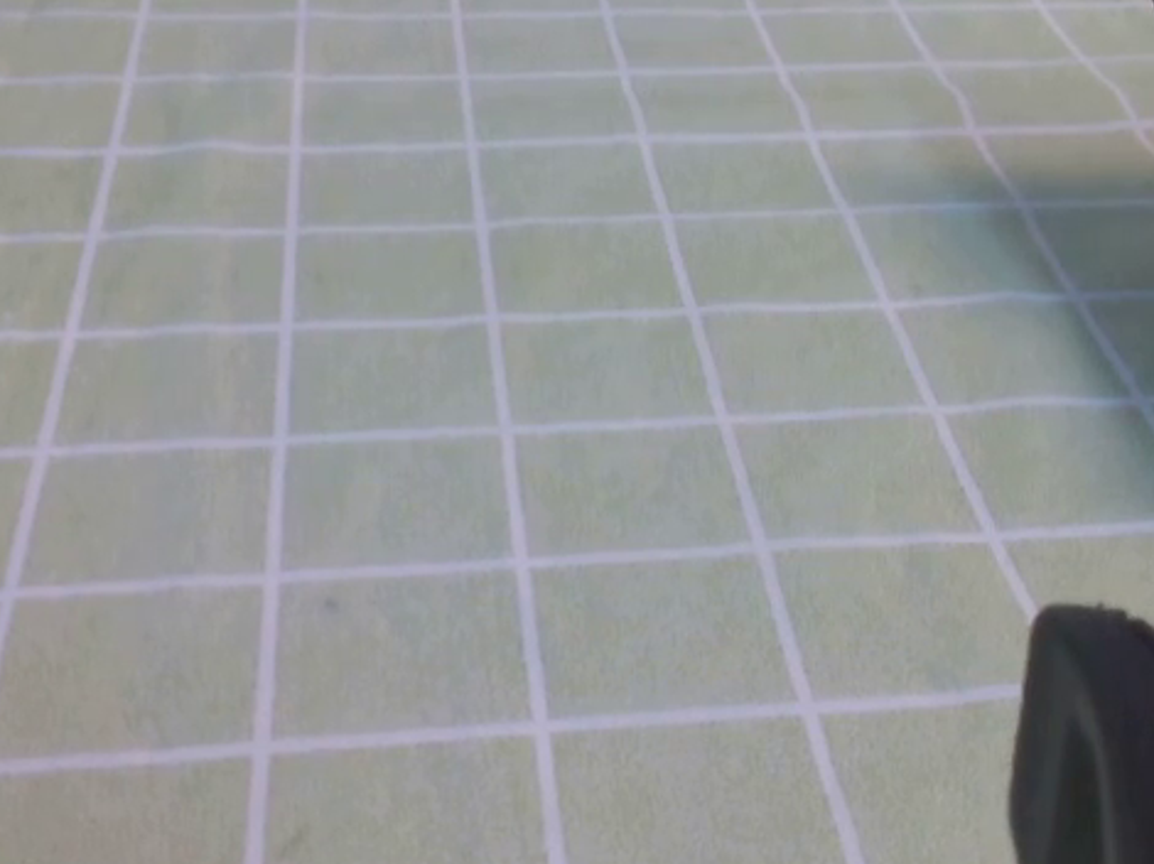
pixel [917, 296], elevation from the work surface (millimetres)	0
